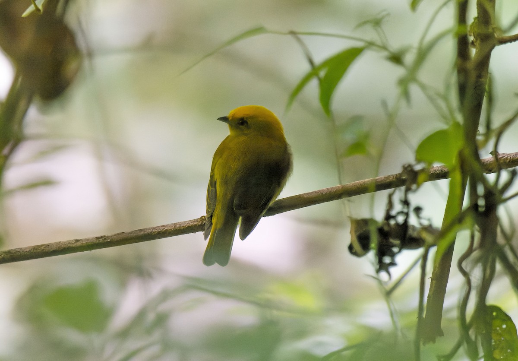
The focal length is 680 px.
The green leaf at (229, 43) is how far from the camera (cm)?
40.3 cm
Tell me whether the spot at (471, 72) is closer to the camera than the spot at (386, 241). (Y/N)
Y
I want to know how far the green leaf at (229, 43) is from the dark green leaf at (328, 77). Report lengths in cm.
6.6 cm
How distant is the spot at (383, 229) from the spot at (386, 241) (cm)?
0.8 cm
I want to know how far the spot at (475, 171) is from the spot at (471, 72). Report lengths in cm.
5.3 cm
